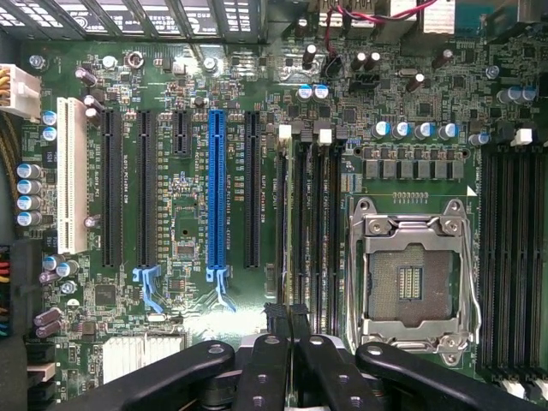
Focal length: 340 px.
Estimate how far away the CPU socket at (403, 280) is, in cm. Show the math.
Physical size ≈ 7.9 cm
Edge pixels: (346, 279), (473, 283)
Size in pixels = √((473 − 346)² + (283 − 279)²) = 127 px
Distance = focal length × physical size ÷ size in pixels = 340 × 7.9 ÷ 127 = 21.1 cm
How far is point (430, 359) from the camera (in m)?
0.21
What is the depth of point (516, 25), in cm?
18.6
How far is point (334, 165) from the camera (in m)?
0.20
